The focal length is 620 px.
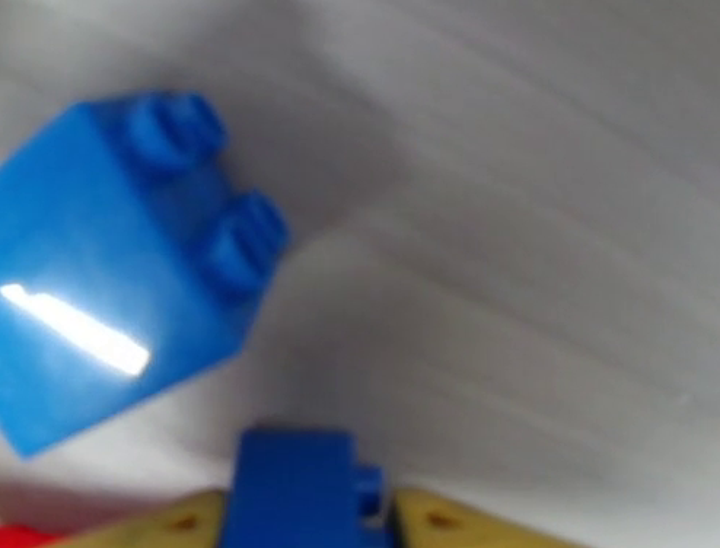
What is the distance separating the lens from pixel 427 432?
101mm

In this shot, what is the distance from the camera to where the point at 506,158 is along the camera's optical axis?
0.085 m

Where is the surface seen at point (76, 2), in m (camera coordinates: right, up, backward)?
(-0.043, 0.041, -0.079)

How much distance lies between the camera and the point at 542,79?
0.266ft

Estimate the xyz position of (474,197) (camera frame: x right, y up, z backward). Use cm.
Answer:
(1.7, 1.1, -8.7)

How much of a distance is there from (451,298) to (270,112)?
0.126 feet

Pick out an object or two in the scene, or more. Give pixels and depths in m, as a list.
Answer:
- small blue brick [303, 529]: 0.077 m
- larger blue brick [89, 267]: 0.060 m

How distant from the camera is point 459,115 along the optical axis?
83 millimetres

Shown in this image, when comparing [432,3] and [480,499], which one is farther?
[480,499]

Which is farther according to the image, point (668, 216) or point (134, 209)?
point (668, 216)

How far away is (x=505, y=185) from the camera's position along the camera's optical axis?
0.284 ft

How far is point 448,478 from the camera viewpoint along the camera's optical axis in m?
0.104

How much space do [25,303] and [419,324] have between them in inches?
2.25

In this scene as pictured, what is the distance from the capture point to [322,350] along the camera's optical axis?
9.6 cm

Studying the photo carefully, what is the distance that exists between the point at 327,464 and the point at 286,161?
0.152ft

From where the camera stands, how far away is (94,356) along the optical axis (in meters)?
0.063

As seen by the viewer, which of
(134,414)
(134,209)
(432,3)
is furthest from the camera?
(134,414)
